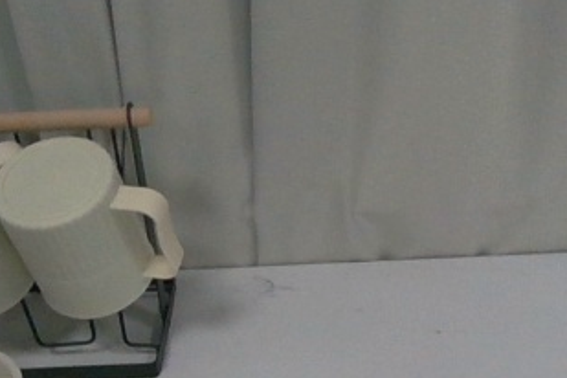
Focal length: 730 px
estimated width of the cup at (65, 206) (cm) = 8.5
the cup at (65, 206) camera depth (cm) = 42.4
